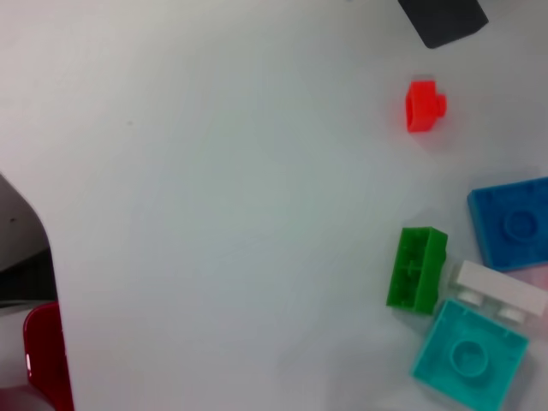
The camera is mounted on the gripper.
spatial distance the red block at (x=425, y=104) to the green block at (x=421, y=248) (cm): 6
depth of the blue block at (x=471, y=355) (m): 0.19
